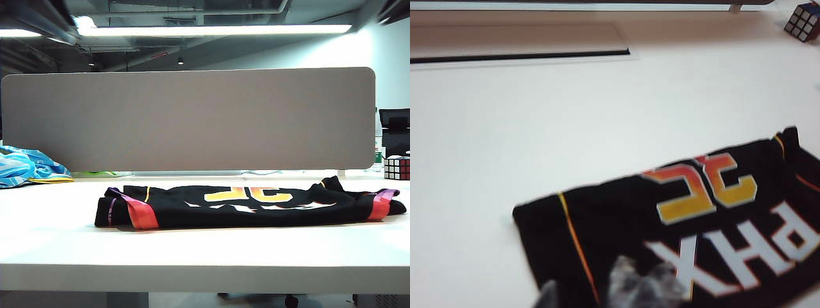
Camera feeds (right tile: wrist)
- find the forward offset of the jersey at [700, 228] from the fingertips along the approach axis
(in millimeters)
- 255 millimeters
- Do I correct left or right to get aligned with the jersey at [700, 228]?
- right
